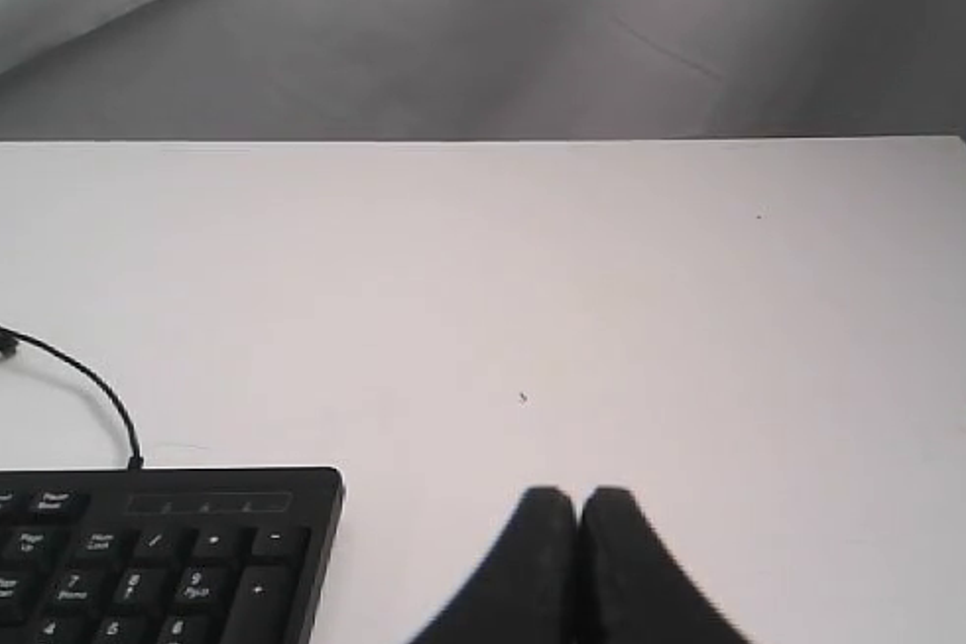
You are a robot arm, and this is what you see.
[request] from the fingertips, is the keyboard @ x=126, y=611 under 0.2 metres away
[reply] no
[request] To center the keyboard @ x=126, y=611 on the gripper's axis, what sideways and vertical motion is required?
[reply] left: 0.137 metres / down: 0.114 metres
